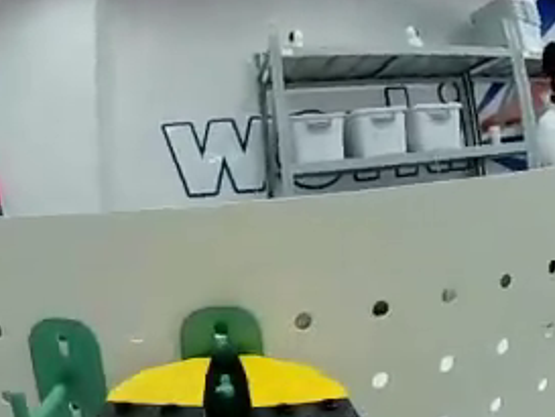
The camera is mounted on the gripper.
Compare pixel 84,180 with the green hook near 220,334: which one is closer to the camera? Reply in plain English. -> Closer: the green hook near 220,334
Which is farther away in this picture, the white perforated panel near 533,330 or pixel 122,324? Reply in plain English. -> The white perforated panel near 533,330 is further away.
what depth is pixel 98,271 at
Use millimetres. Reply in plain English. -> Around 124 mm.
